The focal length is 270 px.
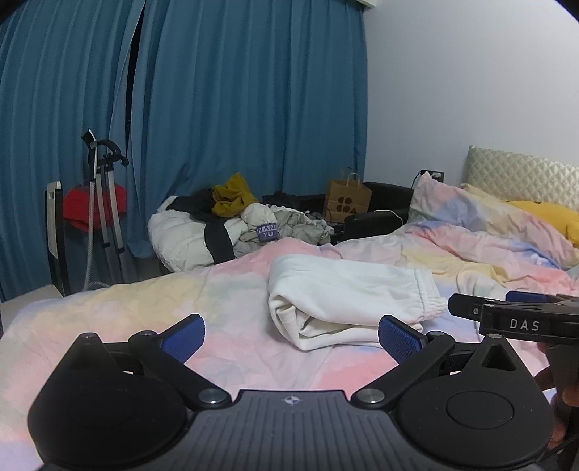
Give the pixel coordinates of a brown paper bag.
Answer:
(347, 203)

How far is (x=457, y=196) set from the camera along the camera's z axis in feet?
3.791

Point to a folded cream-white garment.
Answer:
[347,294]

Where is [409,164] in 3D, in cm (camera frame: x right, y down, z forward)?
(93.7, -69.1, 189.2)

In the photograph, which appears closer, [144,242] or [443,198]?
[443,198]

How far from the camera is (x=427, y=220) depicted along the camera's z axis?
1.179 m

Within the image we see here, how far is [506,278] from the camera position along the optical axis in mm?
724

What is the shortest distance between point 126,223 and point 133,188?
0.737 ft

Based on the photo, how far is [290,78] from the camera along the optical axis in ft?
5.570

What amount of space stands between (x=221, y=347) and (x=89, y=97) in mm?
1687

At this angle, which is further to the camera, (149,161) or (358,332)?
(149,161)

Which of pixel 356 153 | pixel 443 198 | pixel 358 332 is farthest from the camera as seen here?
pixel 356 153

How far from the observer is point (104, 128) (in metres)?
1.233

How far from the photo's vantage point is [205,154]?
161.3 cm

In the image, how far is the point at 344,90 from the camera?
6.465 feet

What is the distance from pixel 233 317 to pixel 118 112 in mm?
1526

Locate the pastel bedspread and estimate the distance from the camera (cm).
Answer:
(181, 304), 60.1 cm

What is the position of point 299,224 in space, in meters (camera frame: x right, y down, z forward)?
(0.055, -0.158, 1.505)

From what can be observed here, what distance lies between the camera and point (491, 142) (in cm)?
129.1

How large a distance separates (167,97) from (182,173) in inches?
20.53
